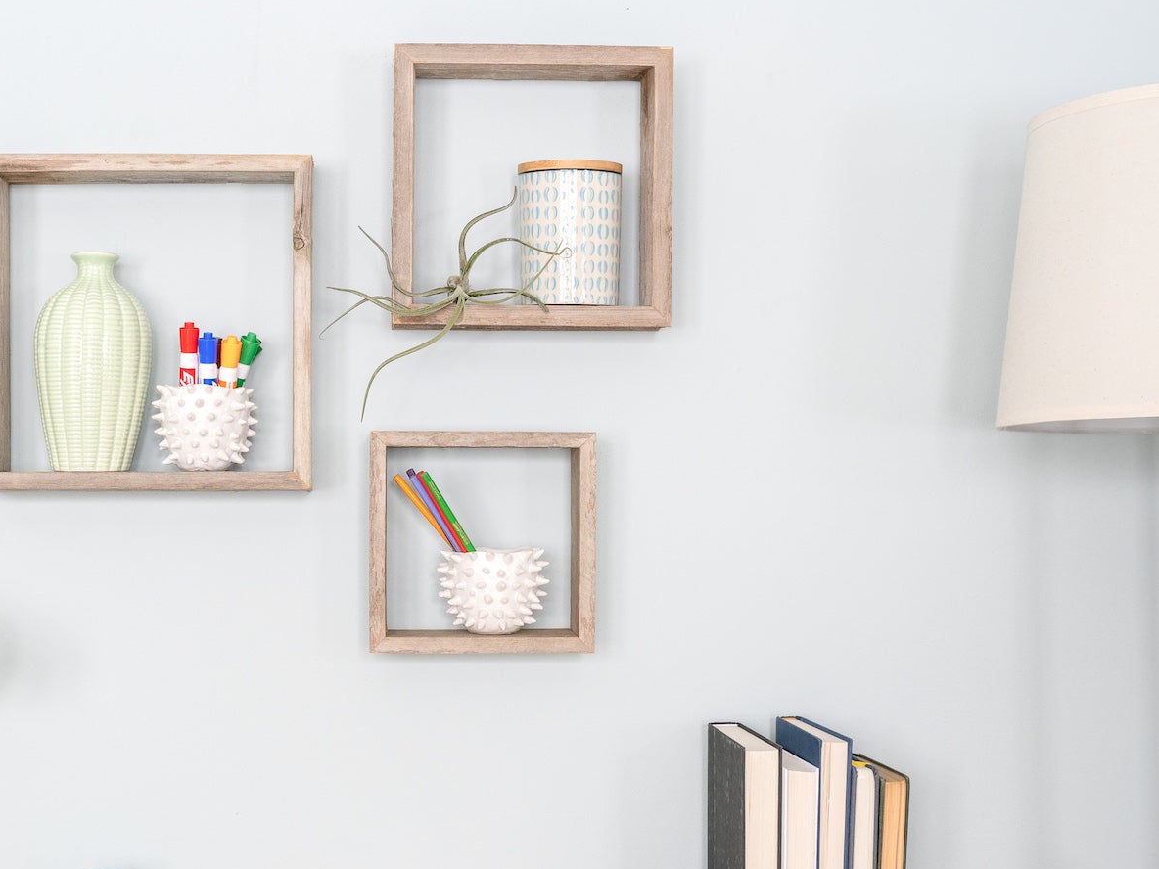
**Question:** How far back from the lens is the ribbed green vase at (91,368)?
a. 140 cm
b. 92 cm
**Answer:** a

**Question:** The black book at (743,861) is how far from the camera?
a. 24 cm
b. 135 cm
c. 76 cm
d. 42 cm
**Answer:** b

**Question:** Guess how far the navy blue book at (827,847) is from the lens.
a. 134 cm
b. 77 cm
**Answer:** a

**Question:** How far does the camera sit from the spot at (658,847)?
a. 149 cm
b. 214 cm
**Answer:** a

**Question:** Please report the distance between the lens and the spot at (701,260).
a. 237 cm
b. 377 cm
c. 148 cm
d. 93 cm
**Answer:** c

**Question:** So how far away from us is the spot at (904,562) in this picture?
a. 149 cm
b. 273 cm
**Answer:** a

